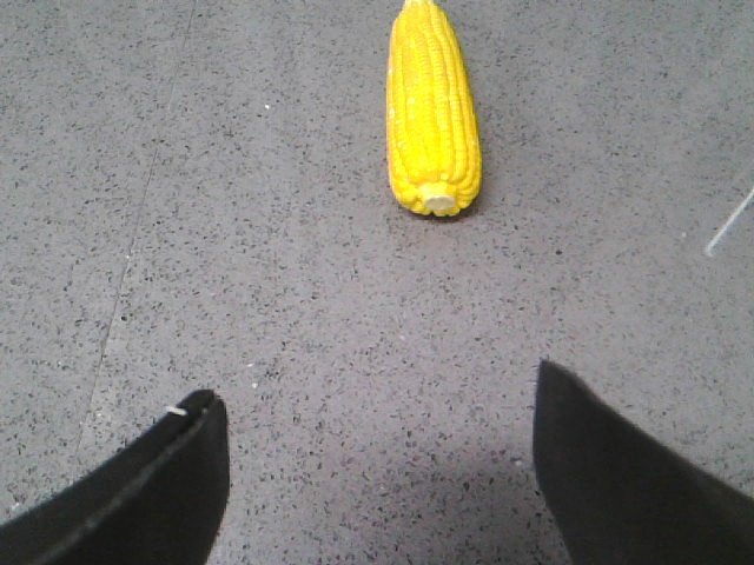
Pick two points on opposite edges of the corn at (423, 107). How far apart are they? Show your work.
Real size ≈ 4.9 cm
Opposite edges: (387, 110), (473, 105)
Apparent size = √((473 - 387)² + (110 - 105)²) = 86 px
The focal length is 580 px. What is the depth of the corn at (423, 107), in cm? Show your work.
Depth = focal length × real size / apparent size = 580 × 4.9 / 86 = 33.0 cm
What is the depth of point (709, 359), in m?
0.293
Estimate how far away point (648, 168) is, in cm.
35.8
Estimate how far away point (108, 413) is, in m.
0.274
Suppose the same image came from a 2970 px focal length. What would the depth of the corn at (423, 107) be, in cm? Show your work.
Depth = focal length × real size / apparent size = 2970 × 4.9 / 86 = 169.2 cm
